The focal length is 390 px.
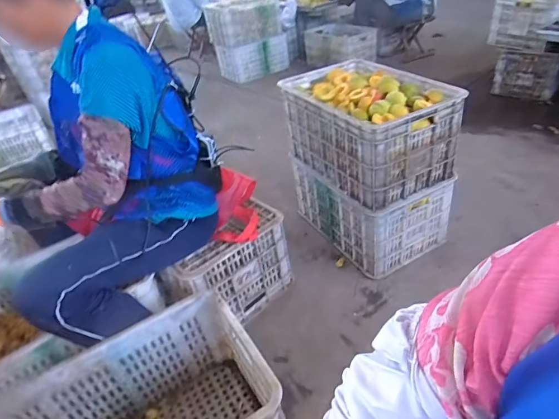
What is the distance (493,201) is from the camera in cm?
137.4

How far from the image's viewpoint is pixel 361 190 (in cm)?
105.4

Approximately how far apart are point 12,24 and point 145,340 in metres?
0.71

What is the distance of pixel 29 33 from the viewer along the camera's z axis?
84.2 cm

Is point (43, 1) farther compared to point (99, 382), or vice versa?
point (99, 382)

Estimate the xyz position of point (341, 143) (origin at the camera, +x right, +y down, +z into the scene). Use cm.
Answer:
(17.2, -18.3, 106.8)

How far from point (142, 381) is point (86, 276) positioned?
0.948 ft

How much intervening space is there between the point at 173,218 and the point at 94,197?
0.19m

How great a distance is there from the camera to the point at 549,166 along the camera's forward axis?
1.45m

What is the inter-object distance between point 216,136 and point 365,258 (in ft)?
4.14

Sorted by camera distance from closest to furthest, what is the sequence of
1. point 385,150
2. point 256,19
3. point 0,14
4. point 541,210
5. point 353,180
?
point 0,14 → point 385,150 → point 353,180 → point 541,210 → point 256,19

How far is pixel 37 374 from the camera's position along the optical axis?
3.003ft

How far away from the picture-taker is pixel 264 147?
6.768 feet

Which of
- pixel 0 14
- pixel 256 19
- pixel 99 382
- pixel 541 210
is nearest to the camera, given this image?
pixel 0 14

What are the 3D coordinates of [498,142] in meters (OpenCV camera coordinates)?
(0.939, -0.289, 1.608)

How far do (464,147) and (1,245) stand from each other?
1691 mm

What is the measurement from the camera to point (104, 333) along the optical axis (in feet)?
2.91

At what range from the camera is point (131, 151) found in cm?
88.1

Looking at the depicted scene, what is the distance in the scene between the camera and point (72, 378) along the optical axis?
856mm

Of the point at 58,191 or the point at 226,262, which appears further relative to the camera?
the point at 226,262

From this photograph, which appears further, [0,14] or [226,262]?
[226,262]

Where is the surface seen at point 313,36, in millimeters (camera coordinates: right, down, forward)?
(225, -1134, 2541)

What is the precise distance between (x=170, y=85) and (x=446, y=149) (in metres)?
0.75
